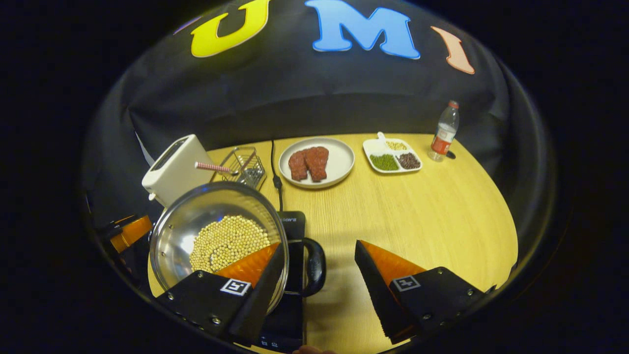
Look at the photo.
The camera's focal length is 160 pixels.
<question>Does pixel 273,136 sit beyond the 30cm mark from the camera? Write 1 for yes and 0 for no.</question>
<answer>1</answer>
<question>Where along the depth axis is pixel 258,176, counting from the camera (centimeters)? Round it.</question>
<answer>36cm</answer>
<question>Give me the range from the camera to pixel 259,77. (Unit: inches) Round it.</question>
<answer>13in</answer>
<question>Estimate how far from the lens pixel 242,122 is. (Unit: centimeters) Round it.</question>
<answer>45cm</answer>
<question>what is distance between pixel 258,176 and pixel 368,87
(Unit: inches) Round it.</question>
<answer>16in</answer>
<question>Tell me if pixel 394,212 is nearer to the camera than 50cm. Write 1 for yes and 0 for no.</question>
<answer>1</answer>
